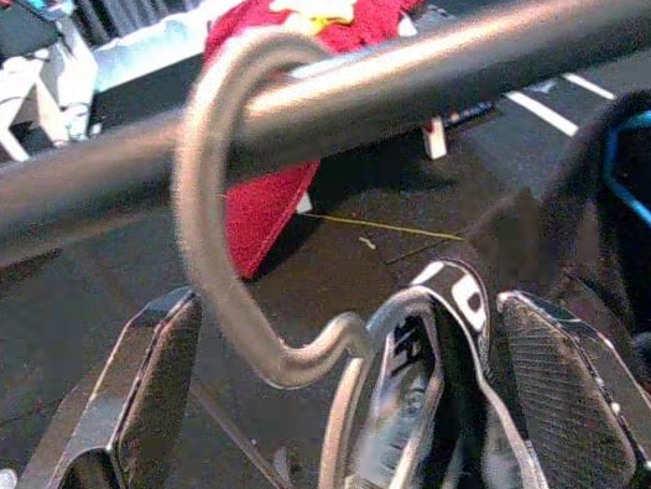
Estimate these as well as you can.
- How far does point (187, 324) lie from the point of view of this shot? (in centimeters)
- The distance from the camera to point (187, 324) is 9.5 cm.
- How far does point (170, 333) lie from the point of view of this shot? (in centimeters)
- The depth of point (170, 333) is 8.7 cm.
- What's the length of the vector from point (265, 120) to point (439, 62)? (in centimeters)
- A straight line from point (265, 120) to point (439, 62) would be 3.8 cm long.
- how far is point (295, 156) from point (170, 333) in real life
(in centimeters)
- The distance of point (170, 333) from point (295, 156) is about 4.1 cm.
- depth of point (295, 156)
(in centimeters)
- Point (295, 156) appears at a camera distance of 10.1 cm.
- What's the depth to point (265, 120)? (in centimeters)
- The image puts point (265, 120) at a depth of 9.6 cm.
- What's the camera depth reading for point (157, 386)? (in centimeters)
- The distance between the lens and point (157, 386) is 8.0 cm.
